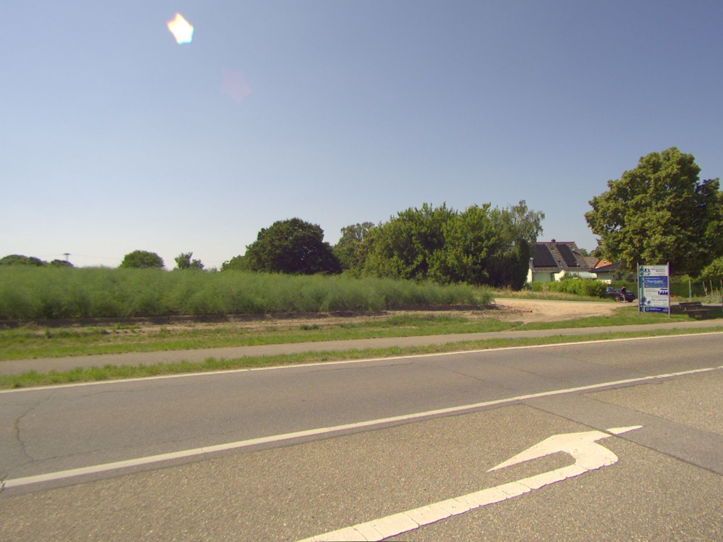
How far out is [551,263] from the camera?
7855 centimetres

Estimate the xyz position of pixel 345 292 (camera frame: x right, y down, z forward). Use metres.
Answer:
(-0.75, 0.95, 20.47)

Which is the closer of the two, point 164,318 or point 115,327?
point 115,327

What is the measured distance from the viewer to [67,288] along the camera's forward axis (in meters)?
15.6

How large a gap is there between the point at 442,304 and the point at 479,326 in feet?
26.7

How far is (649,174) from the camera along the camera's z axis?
2643 cm

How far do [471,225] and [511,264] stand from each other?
8000mm

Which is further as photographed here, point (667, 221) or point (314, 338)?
point (667, 221)

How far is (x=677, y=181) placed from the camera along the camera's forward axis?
85.1 feet

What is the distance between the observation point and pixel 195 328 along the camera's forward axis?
15.3m

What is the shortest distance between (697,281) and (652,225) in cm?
3092

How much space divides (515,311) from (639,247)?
28.5 feet

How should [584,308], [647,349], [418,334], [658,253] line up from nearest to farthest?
[647,349], [418,334], [658,253], [584,308]

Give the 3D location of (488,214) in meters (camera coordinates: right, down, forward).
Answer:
(17.92, -7.67, 62.28)

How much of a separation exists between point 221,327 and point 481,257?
160ft

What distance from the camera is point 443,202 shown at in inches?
2712

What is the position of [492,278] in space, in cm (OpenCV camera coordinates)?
(1805, 103, 6088)

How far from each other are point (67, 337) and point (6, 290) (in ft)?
11.5

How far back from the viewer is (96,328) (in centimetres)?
1411

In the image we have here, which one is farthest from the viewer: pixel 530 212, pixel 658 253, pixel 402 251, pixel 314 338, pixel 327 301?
pixel 402 251

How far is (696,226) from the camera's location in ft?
83.8

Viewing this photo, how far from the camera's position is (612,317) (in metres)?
20.7

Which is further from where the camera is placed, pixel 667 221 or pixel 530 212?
pixel 530 212
